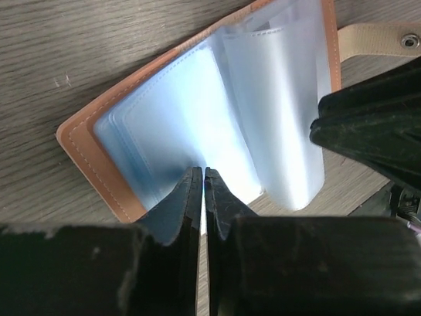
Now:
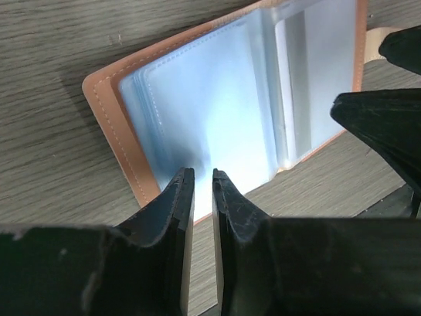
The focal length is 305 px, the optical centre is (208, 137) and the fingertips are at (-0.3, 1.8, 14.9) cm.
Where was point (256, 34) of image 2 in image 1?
[220, 54]
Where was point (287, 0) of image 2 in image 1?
[250, 13]
